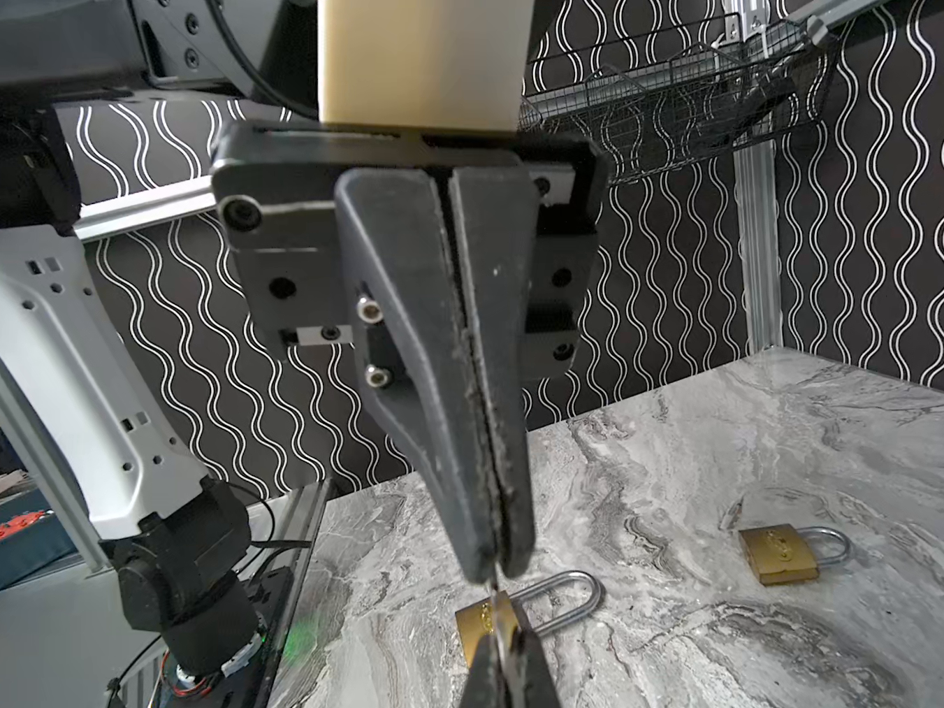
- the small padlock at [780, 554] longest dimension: 8.2 cm
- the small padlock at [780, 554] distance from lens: 34.7 cm
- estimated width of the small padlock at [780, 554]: 3.8 cm
